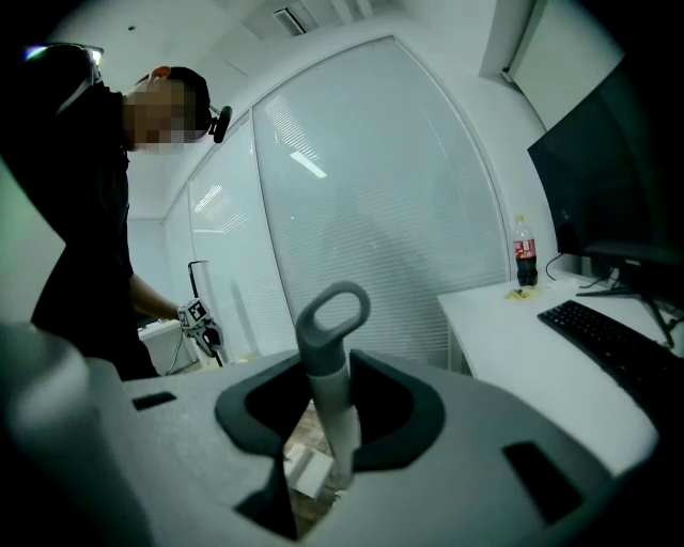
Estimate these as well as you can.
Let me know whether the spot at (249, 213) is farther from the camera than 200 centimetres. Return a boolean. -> false
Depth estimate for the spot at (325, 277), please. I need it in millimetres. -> 845
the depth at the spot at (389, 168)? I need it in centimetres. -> 62.9
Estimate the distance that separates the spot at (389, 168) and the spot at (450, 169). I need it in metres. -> 0.266
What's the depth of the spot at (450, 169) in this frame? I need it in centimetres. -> 53.0
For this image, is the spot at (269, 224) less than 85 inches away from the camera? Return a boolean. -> true
